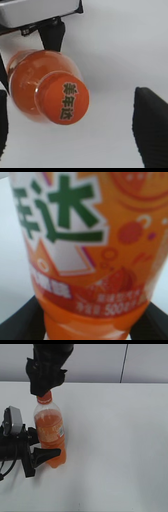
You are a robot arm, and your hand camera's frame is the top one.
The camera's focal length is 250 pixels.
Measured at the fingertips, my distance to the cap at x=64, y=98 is 2.2 cm.
